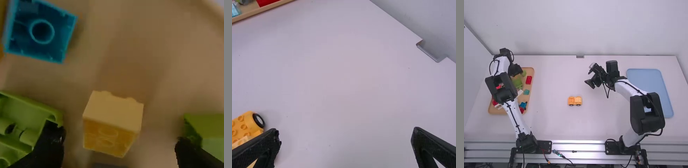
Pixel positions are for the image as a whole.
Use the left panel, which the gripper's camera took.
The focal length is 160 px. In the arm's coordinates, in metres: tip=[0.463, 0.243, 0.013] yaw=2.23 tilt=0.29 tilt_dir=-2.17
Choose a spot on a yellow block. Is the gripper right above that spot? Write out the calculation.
Yellow block: pixel (112, 121)
Going straight down, the gripper lands at: (118, 145)
Error right in the image ≈ -0.002 m
Error up in the image ≈ 0.018 m
Image right, in the arm's axes = (cos(yaw), sin(yaw)) = (cos(2.23), sin(2.23)) = (-0.612, 0.790)
Image up, in the arm's axes = (-sin(yaw), cos(yaw)) = (-0.790, -0.612)
Move = error right × image right + error up × image up = -0.002 × (-0.612, 0.790) + 0.018 × (-0.790, -0.612) = (-0.013, -0.013) m
Goal = tip + move = (0.463, 0.243) + (-0.013, -0.013) = (0.450, 0.230) m
Distance to move = √((-0.013)² + (-0.013)²) = 0.018 m
Lined up (within 0.02 m)? 0.018 < 0.02, so yes
